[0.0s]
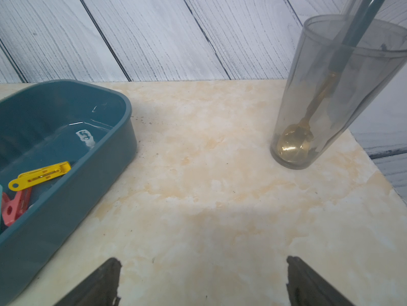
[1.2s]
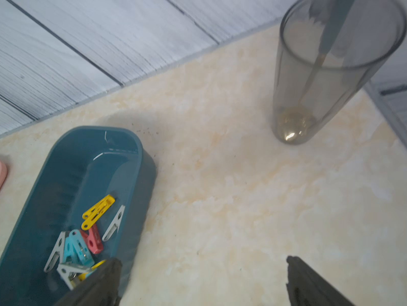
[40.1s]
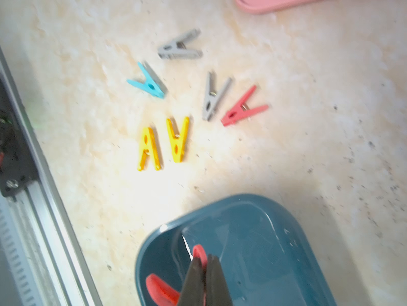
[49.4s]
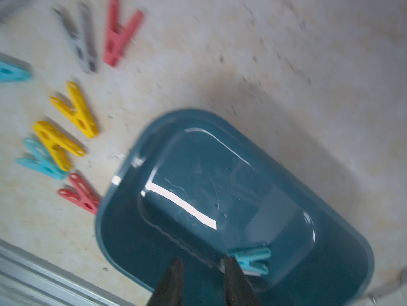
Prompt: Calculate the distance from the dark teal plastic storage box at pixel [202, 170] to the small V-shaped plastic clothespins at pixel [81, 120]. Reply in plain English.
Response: Between the dark teal plastic storage box at pixel [202, 170] and the small V-shaped plastic clothespins at pixel [81, 120], the distance is 14.2 cm.

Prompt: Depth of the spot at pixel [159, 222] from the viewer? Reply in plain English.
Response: The distance between the lens and the spot at pixel [159, 222] is 21.7 cm.

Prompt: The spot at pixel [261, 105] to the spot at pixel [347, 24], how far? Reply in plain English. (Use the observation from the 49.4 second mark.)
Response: Going straight from the spot at pixel [261, 105] to the spot at pixel [347, 24] covers 10.3 cm.

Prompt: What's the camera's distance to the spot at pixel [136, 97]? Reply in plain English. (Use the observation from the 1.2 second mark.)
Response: Along the camera's viewing axis, the spot at pixel [136, 97] is 36.1 cm out.

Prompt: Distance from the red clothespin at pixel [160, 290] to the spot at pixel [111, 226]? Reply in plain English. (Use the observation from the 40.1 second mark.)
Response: The spot at pixel [111, 226] and the red clothespin at pixel [160, 290] are 18.5 cm apart.

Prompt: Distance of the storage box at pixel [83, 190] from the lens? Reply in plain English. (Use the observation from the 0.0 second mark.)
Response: Measured from the camera, the storage box at pixel [83, 190] is 16.9 cm away.

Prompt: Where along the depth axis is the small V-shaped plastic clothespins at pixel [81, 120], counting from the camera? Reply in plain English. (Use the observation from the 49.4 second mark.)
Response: From where the picture was taken, the small V-shaped plastic clothespins at pixel [81, 120] is about 19.0 cm away.

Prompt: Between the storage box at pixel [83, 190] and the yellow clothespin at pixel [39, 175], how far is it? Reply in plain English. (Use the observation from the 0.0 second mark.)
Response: Taking depth into account, the yellow clothespin at pixel [39, 175] and the storage box at pixel [83, 190] are 9.3 cm apart.

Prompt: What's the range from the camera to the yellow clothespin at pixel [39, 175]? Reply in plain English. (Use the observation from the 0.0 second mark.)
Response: The yellow clothespin at pixel [39, 175] lies at roughly 21.1 cm from the camera.

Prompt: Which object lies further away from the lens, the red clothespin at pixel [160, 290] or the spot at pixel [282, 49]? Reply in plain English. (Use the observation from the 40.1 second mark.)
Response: In terms of distance to the camera, between the red clothespin at pixel [160, 290] and the spot at pixel [282, 49] the larger belongs to the spot at pixel [282, 49].

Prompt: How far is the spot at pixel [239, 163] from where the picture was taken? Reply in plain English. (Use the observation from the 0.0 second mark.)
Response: The estimated depth of the spot at pixel [239, 163] from the camera is 23.1 cm.

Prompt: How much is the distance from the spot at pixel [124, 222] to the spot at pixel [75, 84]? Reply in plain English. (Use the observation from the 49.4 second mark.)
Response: The direct distance between the spot at pixel [124, 222] and the spot at pixel [75, 84] works out to 14.9 cm.

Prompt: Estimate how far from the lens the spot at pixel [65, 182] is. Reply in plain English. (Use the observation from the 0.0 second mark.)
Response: Along the camera's viewing axis, the spot at pixel [65, 182] is 14.9 cm out.

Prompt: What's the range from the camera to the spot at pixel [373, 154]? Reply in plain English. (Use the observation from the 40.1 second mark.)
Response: Measured from the camera, the spot at pixel [373, 154] is 18.4 cm away.

